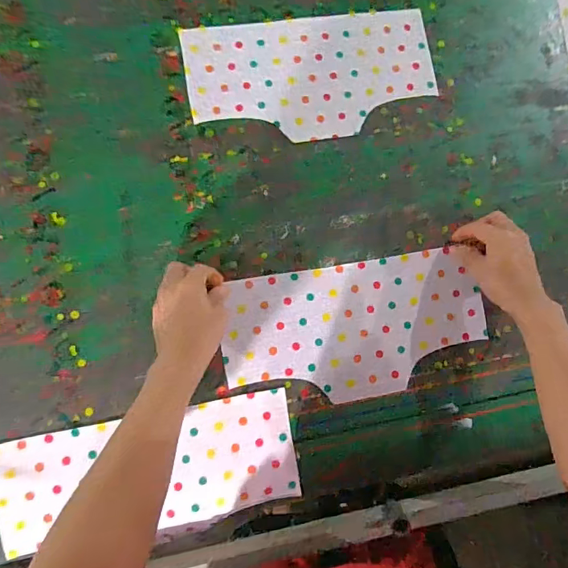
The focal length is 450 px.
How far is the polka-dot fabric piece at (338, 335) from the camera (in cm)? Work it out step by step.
Edge pixels: (220, 352), (483, 309)
Real size ≈ 33.0 cm
Size in the image = √((483 − 220)² + (352 − 309)²) = 266 px
Depth = focal length × real size / size in the image = 450 × 33.0 / 266 = 55.8 cm
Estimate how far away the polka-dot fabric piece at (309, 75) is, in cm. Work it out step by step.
Edge pixels: (186, 92), (433, 67)
Real size ≈ 32.5 cm
Size in the image = √((433 − 186)² + (92 − 67)²) = 248 px
Depth = focal length × real size / size in the image = 450 × 32.5 / 248 = 59.0 cm
